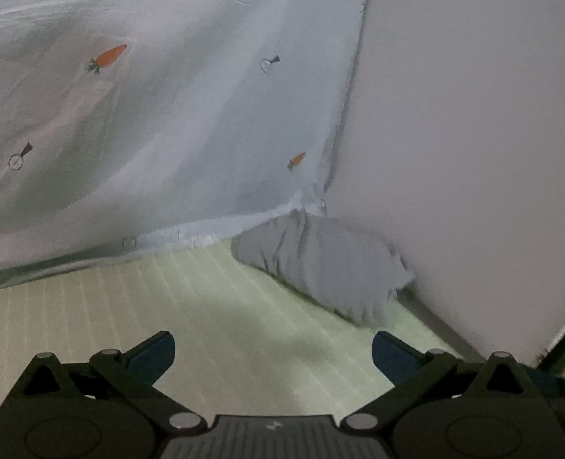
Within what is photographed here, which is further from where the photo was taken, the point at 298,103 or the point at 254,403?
the point at 298,103

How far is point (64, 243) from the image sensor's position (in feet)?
1.463

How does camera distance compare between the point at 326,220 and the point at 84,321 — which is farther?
the point at 326,220

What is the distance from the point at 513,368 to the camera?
0.066 meters

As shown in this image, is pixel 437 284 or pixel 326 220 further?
pixel 326 220

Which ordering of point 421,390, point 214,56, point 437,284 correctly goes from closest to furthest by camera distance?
point 421,390 → point 214,56 → point 437,284

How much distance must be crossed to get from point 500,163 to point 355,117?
352 mm

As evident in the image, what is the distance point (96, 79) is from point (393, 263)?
0.657 m

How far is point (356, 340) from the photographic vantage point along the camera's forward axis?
415 millimetres

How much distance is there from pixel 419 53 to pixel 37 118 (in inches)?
28.87

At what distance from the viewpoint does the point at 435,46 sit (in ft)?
1.561

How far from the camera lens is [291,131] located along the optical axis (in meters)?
0.658

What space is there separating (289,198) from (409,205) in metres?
0.299

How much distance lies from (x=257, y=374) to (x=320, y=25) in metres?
0.687

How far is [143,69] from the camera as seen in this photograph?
0.412 m

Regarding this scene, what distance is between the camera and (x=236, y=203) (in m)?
0.667

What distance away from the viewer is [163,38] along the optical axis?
403mm

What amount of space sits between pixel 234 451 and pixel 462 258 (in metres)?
0.581

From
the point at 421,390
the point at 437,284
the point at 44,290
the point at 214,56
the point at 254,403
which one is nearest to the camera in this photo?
the point at 421,390

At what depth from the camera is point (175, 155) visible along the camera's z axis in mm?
534

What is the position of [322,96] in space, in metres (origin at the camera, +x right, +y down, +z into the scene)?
(0.095, -0.316, 0.652)

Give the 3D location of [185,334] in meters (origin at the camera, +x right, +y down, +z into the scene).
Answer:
(-0.128, 0.138, 0.360)

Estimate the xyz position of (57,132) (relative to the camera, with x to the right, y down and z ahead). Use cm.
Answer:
(-36.7, -17.3, 36.8)
